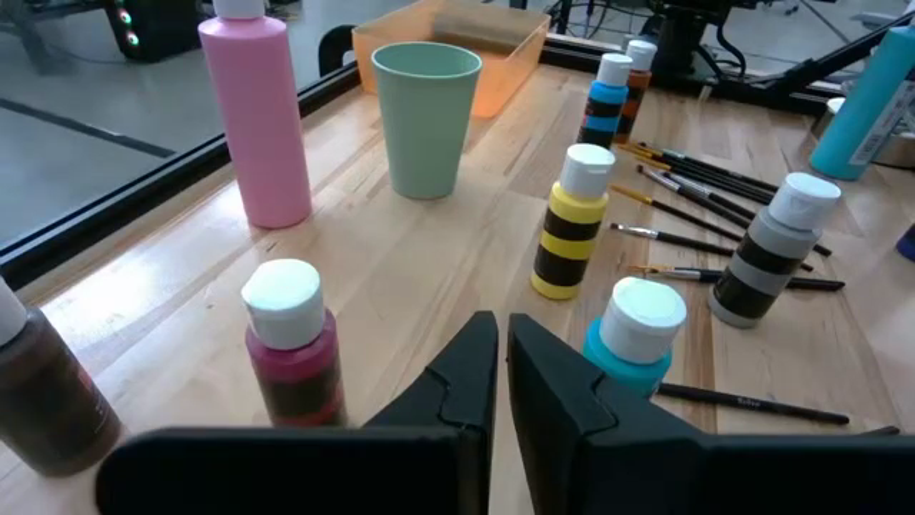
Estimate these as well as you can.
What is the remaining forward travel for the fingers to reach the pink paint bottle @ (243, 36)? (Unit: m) 0.195 meters
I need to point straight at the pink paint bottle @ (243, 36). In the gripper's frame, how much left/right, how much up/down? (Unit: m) Left 0.135 meters / up 0.087 meters
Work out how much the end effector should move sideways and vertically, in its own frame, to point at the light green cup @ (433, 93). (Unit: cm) Left 3.0 centimeters / up 5.6 centimeters
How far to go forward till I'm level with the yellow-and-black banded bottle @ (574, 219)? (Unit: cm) 16.9 centimeters
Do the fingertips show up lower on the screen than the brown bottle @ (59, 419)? No
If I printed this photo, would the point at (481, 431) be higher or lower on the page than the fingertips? Lower
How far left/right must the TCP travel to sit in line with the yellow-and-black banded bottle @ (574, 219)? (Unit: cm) Right 5.6 centimeters
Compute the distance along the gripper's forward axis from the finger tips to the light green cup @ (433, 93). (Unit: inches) 9.9 inches
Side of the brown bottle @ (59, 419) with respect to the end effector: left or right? Left
